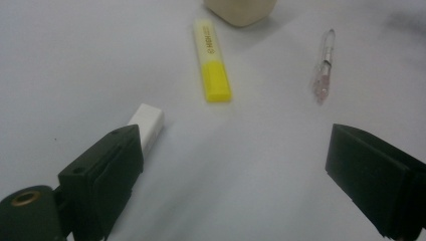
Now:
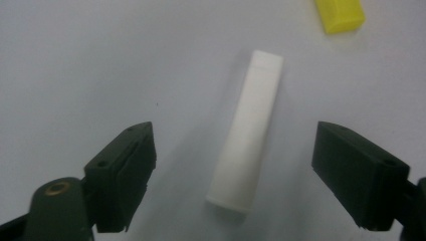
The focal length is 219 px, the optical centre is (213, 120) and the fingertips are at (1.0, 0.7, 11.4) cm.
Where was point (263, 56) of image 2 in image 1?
[147, 108]
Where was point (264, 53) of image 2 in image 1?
[148, 106]
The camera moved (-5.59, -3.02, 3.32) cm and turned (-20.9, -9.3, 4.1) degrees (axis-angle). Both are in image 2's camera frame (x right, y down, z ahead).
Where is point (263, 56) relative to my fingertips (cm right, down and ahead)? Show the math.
In image 1: (147, 108)
Lens distortion: small
Corrected for the turn = (147, 108) rotated by (20.9, 9.3, -4.1) degrees = (177, 28)
Parallax in x = 177 - 263 = -86 px
Pixels from centre = 177 - 213 = -36 px
Depth = (focal length * move right - pixels from centre * move ahead) / parallax = (219 * (-5.59) - (-36) * 3.32) / (-86) = (-1224.21 - (-119.52)) / (-86) = -1104.69 / (-86) = 12.8 cm
Right of the camera = (x - centre x) * depth / focal length = (263 - 213) * 12.8 / 219 = 2.9 cm
Down from the camera = (y - centre y) * depth / focal length = (56 - 120) * 12.8 / 219 = -3.7 cm
Offset = (right, down, depth) - fingertips = (2.9, -3.7, 12.8) - (1.0, 0.7, 11.4) = (1.9, -4.4, 1.4) cm
Between the fingers? no
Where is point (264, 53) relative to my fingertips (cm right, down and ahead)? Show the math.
In image 1: (148, 106)
Lens distortion: small
Corrected for the turn = (148, 106) rotated by (20.9, 9.3, -4.1) degrees = (178, 26)
Parallax in x = 178 - 264 = -86 px
Pixels from centre = 178 - 213 = -35 px
Depth = (focal length * move right - pixels from centre * move ahead) / parallax = (219 * (-5.59) - (-35) * 3.32) / (-86) = (-1224.21 - (-116.2)) / (-86) = -1108.01 / (-86) = 12.9 cm
Right of the camera = (x - centre x) * depth / focal length = (264 - 213) * 12.9 / 219 = 3.0 cm
Down from the camera = (y - centre y) * depth / focal length = (53 - 120) * 12.9 / 219 = -3.9 cm
Offset = (right, down, depth) - fingertips = (3.0, -3.9, 12.9) - (1.0, 0.7, 11.4) = (2.0, -4.6, 1.5) cm
Between the fingers? no
